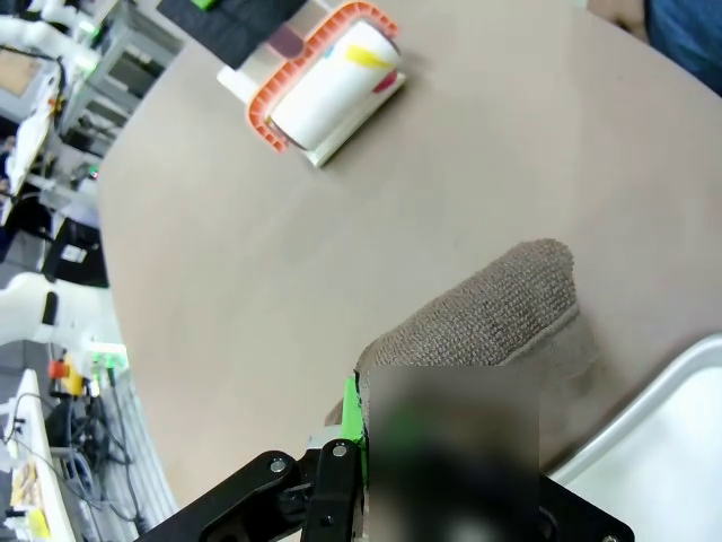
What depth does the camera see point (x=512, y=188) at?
Roughly 219 mm.
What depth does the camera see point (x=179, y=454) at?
Roughly 340 mm.
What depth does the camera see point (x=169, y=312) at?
Roughly 380 mm.
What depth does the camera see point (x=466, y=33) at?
Roughly 250 mm.
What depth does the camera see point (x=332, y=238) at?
Roughly 281 mm.
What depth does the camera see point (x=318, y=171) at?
Roughly 300 mm.
